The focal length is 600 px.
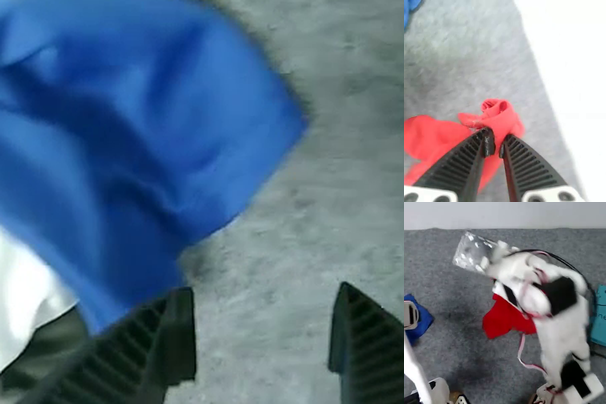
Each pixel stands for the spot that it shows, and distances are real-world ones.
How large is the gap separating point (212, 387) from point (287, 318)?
42mm

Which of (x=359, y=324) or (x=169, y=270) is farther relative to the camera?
(x=169, y=270)

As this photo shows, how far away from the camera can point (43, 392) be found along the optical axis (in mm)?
98

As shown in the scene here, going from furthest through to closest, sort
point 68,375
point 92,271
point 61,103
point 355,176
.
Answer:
point 355,176, point 61,103, point 92,271, point 68,375

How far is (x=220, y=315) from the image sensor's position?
24.3 centimetres

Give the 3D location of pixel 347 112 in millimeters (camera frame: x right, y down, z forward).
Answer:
(56, -35, 230)

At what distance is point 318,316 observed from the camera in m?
0.24

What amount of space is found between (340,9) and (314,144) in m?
0.05

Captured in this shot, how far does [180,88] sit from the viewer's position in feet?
0.72

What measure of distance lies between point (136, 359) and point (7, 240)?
0.09 metres

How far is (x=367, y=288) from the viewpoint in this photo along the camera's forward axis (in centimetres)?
23.5

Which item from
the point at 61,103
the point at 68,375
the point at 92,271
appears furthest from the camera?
the point at 61,103

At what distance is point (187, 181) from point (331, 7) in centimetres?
8.6

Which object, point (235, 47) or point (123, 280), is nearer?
point (123, 280)

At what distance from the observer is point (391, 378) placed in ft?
0.32

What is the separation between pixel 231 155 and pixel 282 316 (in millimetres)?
68

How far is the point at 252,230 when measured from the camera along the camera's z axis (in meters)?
0.24

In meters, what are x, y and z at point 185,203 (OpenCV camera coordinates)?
(-0.006, 0.001, 0.231)

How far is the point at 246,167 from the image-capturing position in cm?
23.0

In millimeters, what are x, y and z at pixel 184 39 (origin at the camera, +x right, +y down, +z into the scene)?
(-6, -57, 213)

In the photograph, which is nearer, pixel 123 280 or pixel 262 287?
pixel 123 280

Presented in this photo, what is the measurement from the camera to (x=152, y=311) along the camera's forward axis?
124 mm

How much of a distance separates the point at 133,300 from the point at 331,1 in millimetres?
133
